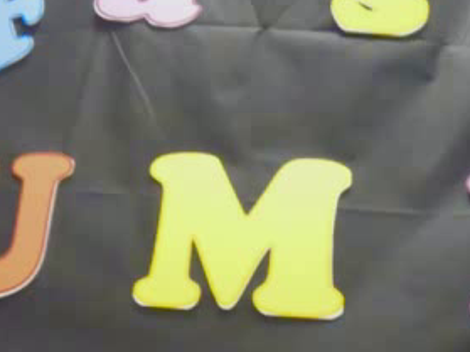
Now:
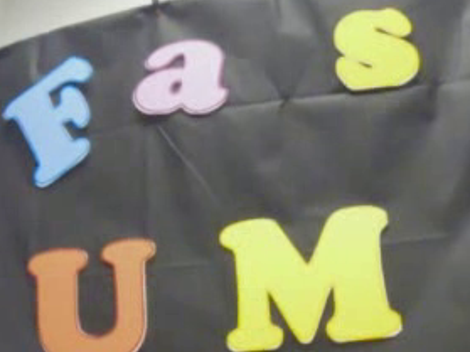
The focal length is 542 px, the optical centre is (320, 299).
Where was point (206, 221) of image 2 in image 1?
[139, 146]
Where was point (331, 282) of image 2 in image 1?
[269, 241]
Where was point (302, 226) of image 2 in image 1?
[249, 171]
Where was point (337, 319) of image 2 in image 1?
[268, 286]
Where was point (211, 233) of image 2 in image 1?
[142, 160]
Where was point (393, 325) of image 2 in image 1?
[332, 306]
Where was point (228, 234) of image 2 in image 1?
[161, 165]
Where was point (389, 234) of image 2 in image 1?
[350, 200]
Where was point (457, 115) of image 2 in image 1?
[457, 82]
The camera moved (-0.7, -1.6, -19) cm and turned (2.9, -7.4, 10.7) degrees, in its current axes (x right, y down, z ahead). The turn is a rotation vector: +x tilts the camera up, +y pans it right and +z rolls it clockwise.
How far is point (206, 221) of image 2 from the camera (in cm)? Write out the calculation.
In image 1: (139, 146)
Lens distortion: too large to triangulate
Depth by eye ~ 113.9 cm
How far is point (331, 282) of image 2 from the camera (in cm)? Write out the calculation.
In image 1: (269, 241)
Lens distortion: too large to triangulate
Depth by eye ~ 109.6 cm
